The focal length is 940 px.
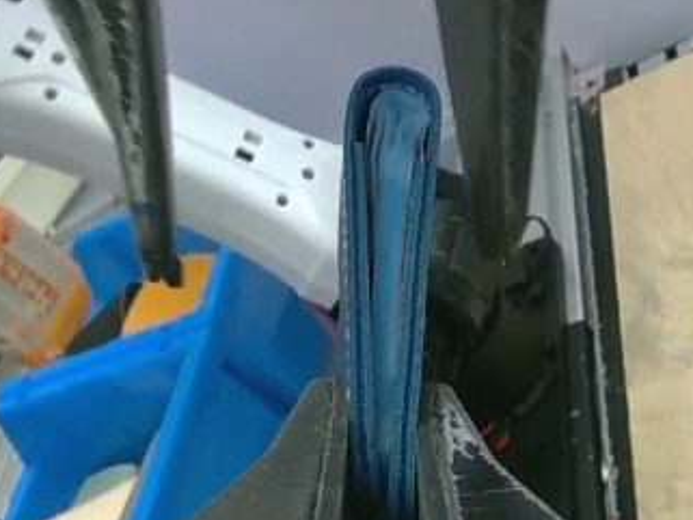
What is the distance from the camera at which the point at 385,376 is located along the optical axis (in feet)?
0.41

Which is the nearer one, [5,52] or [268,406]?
[5,52]

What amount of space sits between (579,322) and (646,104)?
0.18m

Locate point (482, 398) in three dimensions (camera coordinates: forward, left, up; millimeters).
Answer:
(492, -72, -73)

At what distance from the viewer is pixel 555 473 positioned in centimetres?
46.8

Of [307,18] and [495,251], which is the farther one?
[307,18]

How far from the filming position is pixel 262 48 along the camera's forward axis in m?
0.73

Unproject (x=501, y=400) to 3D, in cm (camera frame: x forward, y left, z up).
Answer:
(49.6, -8.3, -7.4)

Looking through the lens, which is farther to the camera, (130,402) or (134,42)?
(130,402)

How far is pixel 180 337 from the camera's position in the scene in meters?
0.55

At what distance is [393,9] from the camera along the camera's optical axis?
692 millimetres

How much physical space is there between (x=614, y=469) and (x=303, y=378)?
226mm

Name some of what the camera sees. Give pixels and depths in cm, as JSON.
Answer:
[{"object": "card holder", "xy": [385, 255], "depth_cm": 13.5}]

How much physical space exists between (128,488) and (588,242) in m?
0.32

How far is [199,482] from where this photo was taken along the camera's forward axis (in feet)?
1.67

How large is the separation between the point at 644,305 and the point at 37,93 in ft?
1.07

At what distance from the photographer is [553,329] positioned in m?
0.52

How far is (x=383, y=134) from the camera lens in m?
0.14
